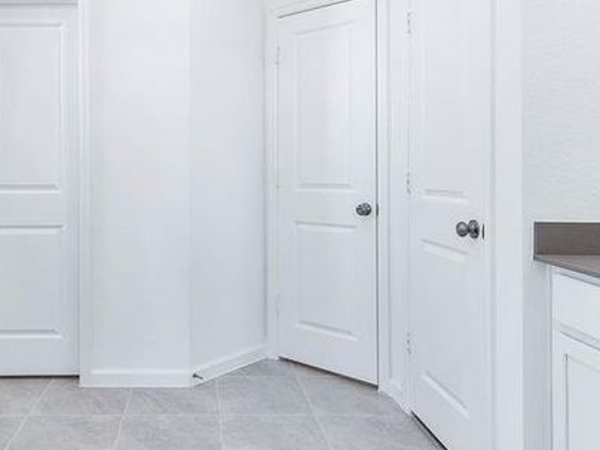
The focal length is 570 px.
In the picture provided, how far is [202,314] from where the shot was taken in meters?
3.19

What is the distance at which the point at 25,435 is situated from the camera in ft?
7.98

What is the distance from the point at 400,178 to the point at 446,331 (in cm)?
78

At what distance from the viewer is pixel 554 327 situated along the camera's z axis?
6.32 ft

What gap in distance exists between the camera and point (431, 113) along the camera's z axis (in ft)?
8.42

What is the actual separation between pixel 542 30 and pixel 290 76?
1749mm

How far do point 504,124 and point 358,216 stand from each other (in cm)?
133

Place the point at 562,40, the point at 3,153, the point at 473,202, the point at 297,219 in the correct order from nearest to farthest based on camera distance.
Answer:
the point at 562,40 < the point at 473,202 < the point at 3,153 < the point at 297,219

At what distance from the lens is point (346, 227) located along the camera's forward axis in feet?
10.9

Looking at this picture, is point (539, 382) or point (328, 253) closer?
point (539, 382)

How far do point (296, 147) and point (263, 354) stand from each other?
1270 mm

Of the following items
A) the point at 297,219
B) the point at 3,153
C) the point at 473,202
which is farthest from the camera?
the point at 297,219

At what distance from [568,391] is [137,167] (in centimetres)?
211

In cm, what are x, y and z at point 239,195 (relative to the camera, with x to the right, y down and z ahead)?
(-38, -18, 338)

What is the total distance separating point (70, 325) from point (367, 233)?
1707 millimetres

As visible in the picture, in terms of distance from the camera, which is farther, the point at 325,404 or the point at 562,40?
the point at 325,404

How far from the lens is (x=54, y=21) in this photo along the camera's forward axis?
9.45ft

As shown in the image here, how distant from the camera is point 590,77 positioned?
6.27 feet

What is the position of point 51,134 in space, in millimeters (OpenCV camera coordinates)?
(-1385, -503, 2959)

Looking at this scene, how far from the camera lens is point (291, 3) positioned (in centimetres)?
336

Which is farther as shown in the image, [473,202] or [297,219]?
[297,219]

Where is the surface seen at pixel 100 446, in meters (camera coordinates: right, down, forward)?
(-0.86, 0.93, 2.40)

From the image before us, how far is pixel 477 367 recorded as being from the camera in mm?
2283
